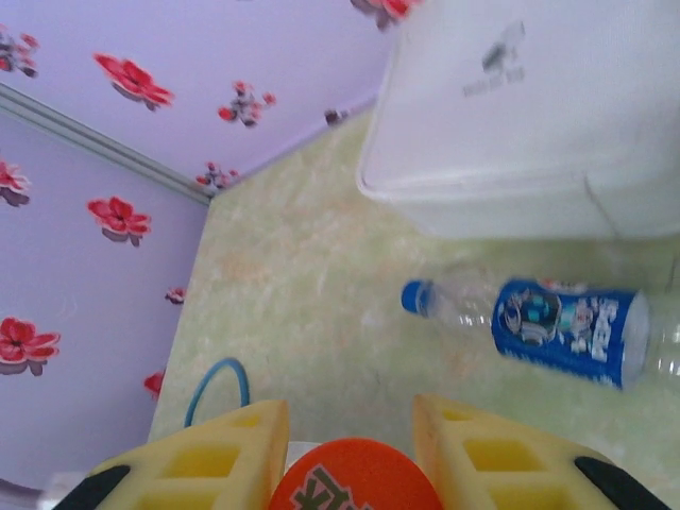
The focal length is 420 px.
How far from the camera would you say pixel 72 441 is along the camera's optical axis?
68.3 centimetres

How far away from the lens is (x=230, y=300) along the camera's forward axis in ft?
2.183

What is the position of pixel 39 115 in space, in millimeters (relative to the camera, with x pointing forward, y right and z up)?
(718, -532, 246)

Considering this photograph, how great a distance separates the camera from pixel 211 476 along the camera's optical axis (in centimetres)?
6.6

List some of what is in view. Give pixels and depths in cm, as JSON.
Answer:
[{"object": "orange cap", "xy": [357, 480], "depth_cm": 6.2}, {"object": "blue-labelled Pepsi bottle", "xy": [563, 324], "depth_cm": 24.8}]

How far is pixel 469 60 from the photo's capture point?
0.338 m

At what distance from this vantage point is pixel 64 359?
697mm

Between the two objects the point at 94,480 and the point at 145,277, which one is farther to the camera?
the point at 145,277

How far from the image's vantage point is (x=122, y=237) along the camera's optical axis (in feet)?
2.621

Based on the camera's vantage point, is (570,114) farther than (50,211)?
No

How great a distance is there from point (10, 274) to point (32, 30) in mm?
374

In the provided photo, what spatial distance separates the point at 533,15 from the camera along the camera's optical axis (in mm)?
306

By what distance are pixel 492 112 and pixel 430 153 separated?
0.054m

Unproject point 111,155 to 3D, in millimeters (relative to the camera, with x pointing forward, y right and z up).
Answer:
(791, -447, 193)

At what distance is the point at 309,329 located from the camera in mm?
500

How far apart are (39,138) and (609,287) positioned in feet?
2.891

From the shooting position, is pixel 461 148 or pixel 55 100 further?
pixel 55 100

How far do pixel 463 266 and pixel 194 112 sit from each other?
0.539 meters
